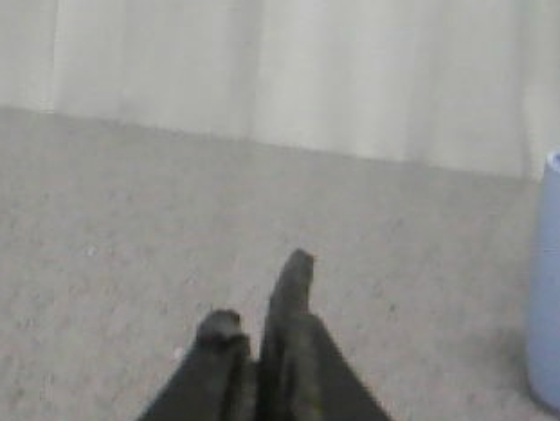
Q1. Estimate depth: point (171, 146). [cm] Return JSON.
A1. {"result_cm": 75.2}

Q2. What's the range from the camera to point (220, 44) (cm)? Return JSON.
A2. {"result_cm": 77.2}

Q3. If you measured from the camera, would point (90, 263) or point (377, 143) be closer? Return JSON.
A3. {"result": "point (90, 263)"}

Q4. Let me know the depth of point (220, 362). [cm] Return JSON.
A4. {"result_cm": 10.6}

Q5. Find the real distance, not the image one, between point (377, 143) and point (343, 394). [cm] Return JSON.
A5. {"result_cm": 71.5}

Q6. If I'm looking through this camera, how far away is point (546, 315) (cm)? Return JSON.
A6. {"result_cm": 38.7}

